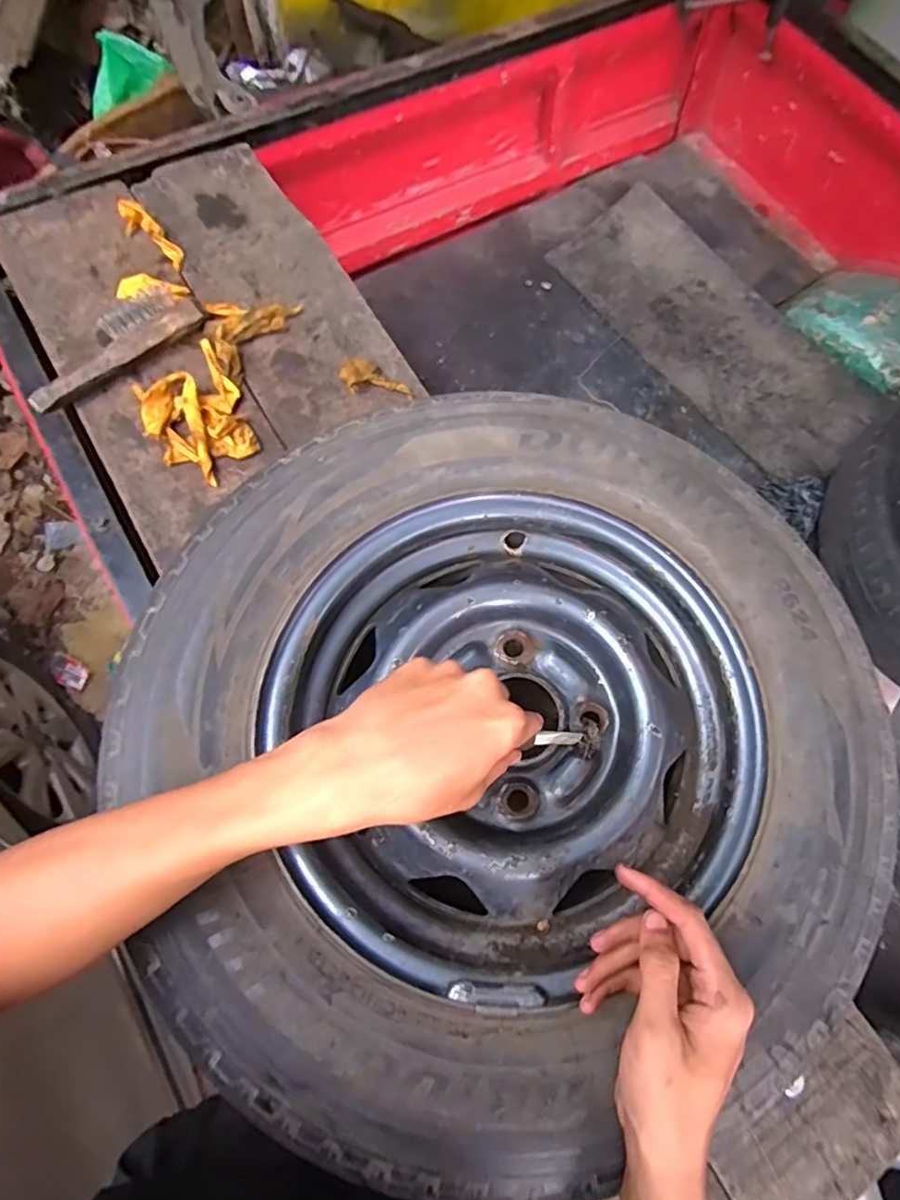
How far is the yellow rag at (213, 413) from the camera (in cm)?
64.3
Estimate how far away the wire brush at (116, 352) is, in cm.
62.1
